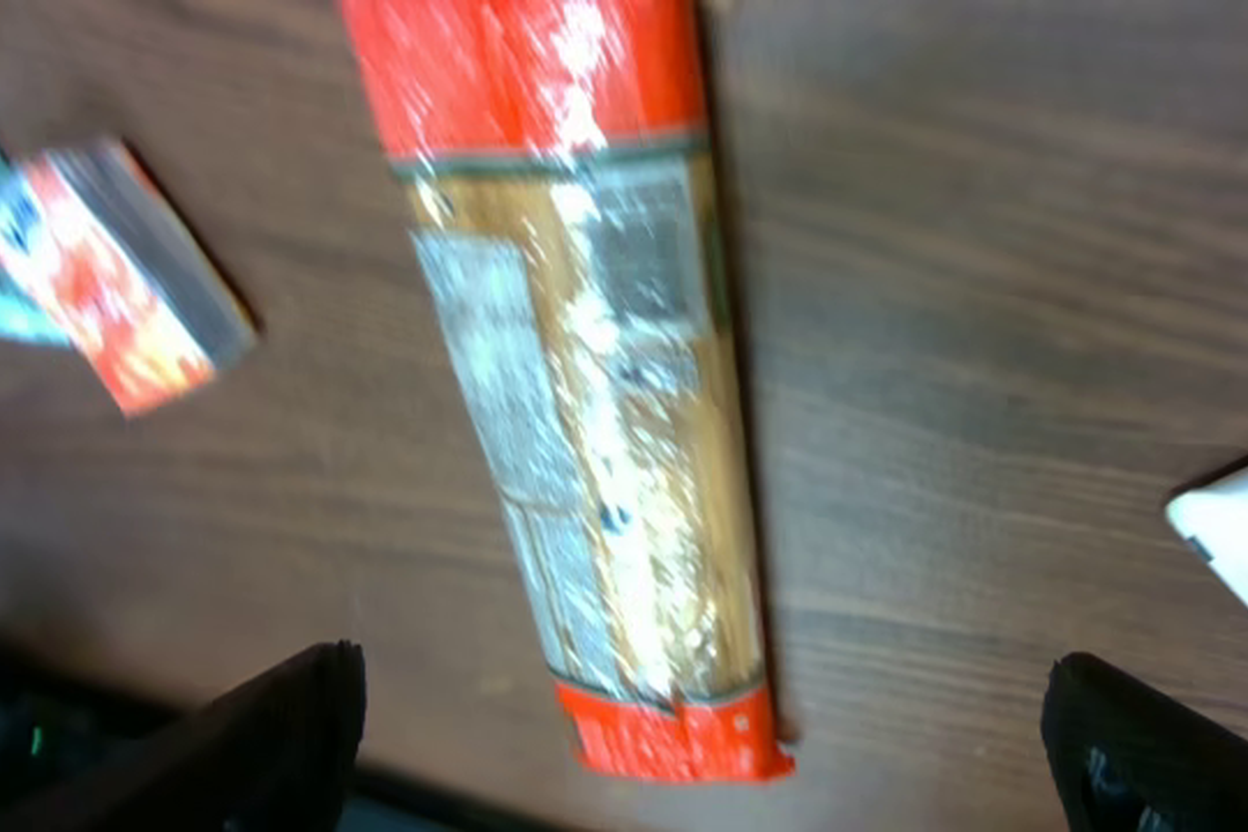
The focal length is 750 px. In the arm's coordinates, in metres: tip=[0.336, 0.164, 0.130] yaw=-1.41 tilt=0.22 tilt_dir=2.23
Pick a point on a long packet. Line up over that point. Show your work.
Long packet: pixel (535, 93)
Spot straight below the gripper: (803, 296)
Offset right in the image ≈ -0.060 m
Offset up in the image ≈ 0.054 m
Image right, in the arm's axes = (cos(yaw), sin(yaw)) = (cos(-1.41), sin(-1.41)) = (0.160, -0.987)
Image up, in the arm's axes = (-sin(yaw), cos(yaw)) = (0.987, 0.160)
Move = offset right × image right + offset up × image up = -0.060 × (0.160, -0.987) + 0.054 × (0.987, 0.160) = (0.044, 0.068) m
Target = tip + move = (0.336, 0.164) + (0.044, 0.068) = (0.380, 0.232) m
Length of the move = √(0.044² + 0.068²) = 0.081 m
Lined up before moving (within 0.02 m)? 0.081 ≥ 0.02, so no
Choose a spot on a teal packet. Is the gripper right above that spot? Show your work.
Teal packet: pixel (10, 320)
Spot straight below the gripper: (803, 296)
Offset right in the image ≈ -0.263 m
Offset up in the image ≈ -0.023 m
Image right, in the arm's axes = (cos(yaw), sin(yaw)) = (cos(-1.41), sin(-1.41)) = (0.160, -0.987)
Image up, in the arm's axes = (-sin(yaw), cos(yaw)) = (0.987, 0.160)
Move = offset right × image right + offset up × image up = -0.263 × (0.160, -0.987) + (-0.023) × (0.987, 0.160) = (-0.065, 0.256) m
Target = tip + move = (0.336, 0.164) + (-0.065, 0.256) = (0.271, 0.420) m
Length of the move = √((-0.065)² + 0.256²) = 0.264 m
Lined up (within 0.02 m)? 0.264 ≥ 0.02, so no
